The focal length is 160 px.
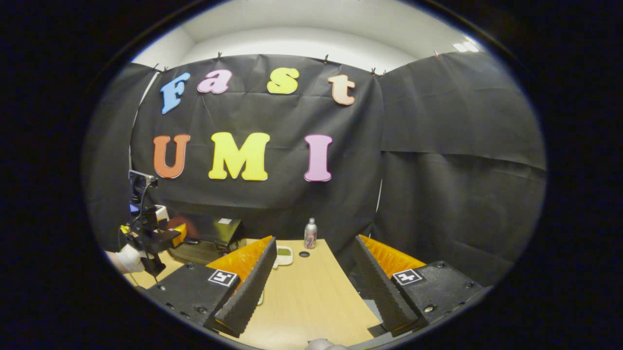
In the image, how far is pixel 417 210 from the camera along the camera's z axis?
64.9 cm

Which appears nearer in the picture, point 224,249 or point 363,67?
point 224,249

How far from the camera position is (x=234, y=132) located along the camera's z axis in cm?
78.5

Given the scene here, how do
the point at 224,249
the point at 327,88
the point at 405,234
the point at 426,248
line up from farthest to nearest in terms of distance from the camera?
the point at 327,88, the point at 405,234, the point at 426,248, the point at 224,249

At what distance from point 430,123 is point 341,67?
2.702 ft

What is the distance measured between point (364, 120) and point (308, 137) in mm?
416

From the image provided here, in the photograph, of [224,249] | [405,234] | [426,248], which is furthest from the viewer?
[405,234]

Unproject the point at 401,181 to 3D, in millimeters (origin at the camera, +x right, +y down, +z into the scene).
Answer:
(502, 14, 771)

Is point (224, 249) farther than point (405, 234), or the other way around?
point (405, 234)

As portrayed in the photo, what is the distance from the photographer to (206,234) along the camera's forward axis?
45.1cm

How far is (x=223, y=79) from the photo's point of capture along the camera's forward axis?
0.710 m

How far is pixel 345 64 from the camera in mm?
885

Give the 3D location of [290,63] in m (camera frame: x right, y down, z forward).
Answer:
(-0.154, -0.933, 0.807)

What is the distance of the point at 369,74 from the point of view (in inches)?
36.45

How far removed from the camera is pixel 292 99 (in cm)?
84.6

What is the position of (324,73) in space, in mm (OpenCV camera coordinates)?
(87, -858, 870)

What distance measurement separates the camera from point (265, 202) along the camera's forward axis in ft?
2.728

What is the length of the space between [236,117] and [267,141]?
0.276 m

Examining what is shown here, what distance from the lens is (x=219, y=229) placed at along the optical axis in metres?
0.510

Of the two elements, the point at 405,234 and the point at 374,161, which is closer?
the point at 405,234

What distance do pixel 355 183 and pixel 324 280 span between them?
2.140 feet

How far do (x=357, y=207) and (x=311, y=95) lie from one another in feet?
2.865

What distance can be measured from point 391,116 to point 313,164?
63.5cm
